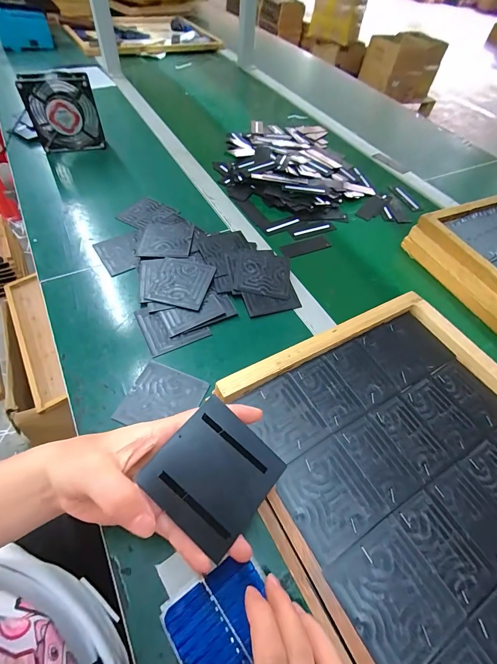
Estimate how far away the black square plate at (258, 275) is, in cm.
46.7
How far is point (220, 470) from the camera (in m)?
0.23
